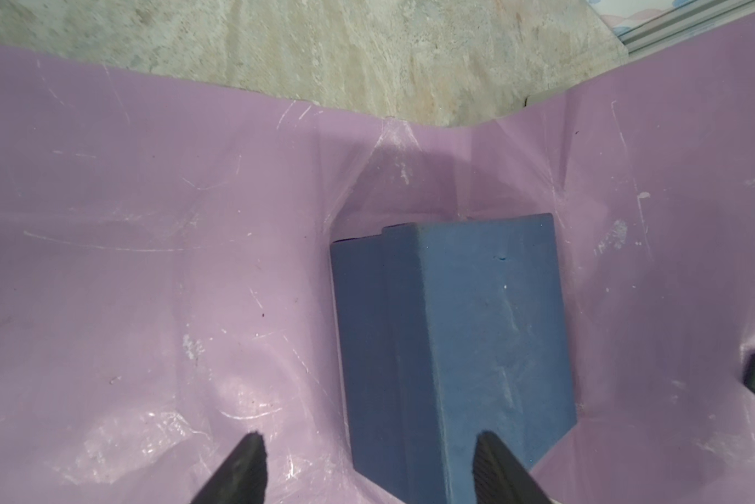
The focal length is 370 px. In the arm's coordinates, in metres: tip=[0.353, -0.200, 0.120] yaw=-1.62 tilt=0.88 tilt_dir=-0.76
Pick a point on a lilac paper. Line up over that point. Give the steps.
Lilac paper: at (99, 222)
Where the gripper would land: (231, 382)
Offset right in the image ~ -0.057 m
Offset up in the image ~ 0.065 m
Image right, in the arm's axes = (cos(yaw), sin(yaw)) = (cos(-1.62), sin(-1.62)) = (-0.049, -0.999)
Image up, in the arm's axes = (-sin(yaw), cos(yaw)) = (0.999, -0.049)
Move = offset right * image right + offset up * image up = -0.057 * (-0.049, -0.999) + 0.065 * (0.999, -0.049) = (0.068, 0.054) m
Goal = tip + move = (0.353, -0.200) + (0.068, 0.054) = (0.421, -0.146) m
Distance to move = sqrt(0.068**2 + 0.054**2) = 0.087 m
Lined up already (within 0.02 m)? 0.087 >= 0.02, so no
